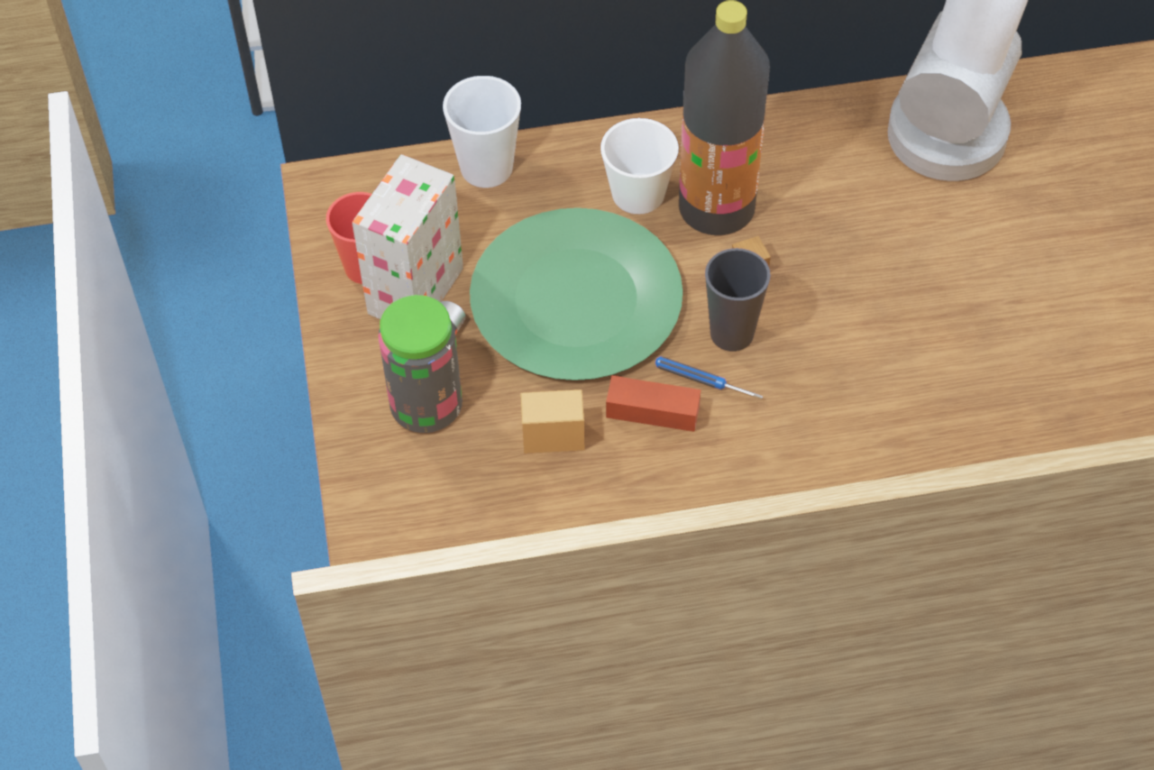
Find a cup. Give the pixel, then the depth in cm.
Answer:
(483, 128), 230.2 cm

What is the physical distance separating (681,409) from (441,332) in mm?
272

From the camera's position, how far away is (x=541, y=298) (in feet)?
7.227

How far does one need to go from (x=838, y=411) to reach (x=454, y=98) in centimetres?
55.7

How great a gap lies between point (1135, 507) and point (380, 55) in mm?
1264

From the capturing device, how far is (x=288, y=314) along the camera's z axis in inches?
124.39

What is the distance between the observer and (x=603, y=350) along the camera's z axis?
7.080 ft

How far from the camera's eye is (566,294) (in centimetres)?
220.6

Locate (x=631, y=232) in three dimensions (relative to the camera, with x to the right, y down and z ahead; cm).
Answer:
(6.1, -17.2, 224.1)

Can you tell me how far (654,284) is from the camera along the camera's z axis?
220.4cm

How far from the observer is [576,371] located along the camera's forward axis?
2.137 metres

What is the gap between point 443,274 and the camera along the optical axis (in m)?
2.179

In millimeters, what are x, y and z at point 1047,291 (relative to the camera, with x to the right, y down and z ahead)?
(519, -103, 2206)

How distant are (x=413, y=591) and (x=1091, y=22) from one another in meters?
1.600

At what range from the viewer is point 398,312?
6.602ft

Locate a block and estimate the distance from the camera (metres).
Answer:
(653, 403), 2.092 metres

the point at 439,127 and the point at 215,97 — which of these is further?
the point at 215,97

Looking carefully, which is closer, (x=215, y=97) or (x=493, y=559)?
(x=493, y=559)

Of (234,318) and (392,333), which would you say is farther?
(234,318)
